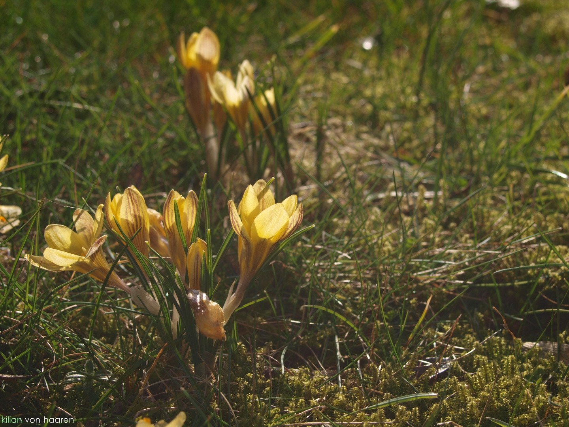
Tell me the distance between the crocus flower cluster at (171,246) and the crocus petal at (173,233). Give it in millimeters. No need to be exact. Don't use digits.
six millimetres
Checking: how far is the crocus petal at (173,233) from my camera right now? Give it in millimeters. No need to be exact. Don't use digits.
two hundred seventy-three millimetres
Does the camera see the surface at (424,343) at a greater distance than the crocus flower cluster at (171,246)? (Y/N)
Y
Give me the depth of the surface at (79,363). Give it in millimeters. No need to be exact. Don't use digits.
two hundred ninety-seven millimetres
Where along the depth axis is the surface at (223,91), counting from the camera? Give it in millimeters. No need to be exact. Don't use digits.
three hundred sixty-four millimetres
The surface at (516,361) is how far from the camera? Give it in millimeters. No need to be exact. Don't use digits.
three hundred nine millimetres
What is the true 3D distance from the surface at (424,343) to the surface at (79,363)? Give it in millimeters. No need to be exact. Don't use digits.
one hundred seventy-nine millimetres
